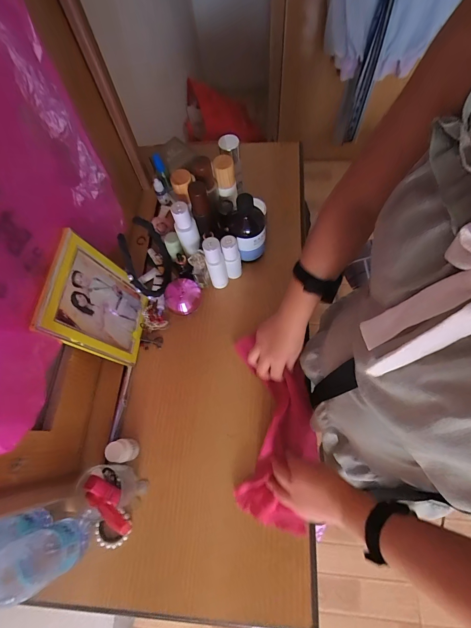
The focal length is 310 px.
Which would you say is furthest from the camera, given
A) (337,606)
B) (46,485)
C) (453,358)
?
(337,606)

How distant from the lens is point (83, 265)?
0.512 meters

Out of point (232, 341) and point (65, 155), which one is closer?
point (65, 155)

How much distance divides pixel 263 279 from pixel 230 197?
18.1 centimetres

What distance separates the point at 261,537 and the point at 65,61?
0.886 meters

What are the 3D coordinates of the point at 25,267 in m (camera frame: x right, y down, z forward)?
(-0.278, -0.062, 0.410)

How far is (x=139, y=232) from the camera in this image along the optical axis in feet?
2.303

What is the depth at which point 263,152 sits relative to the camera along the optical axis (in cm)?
75.1

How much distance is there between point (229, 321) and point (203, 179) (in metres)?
0.283

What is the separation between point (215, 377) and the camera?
64.1 cm

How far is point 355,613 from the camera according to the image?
98.6 centimetres

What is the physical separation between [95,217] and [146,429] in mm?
397

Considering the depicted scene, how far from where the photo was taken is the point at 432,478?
270 mm

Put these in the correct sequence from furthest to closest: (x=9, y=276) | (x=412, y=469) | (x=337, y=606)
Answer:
(x=337, y=606)
(x=9, y=276)
(x=412, y=469)

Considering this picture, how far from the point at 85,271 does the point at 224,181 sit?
304 mm

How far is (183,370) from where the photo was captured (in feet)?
2.084

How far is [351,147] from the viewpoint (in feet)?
4.726

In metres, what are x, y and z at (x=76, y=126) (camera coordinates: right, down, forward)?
(-0.220, -0.260, 0.431)

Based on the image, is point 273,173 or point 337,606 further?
point 337,606

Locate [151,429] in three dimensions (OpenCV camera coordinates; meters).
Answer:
(-0.157, 0.215, 0.580)

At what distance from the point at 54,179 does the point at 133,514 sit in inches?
21.48

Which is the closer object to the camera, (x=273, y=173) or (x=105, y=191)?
(x=105, y=191)

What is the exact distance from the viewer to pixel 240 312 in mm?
671
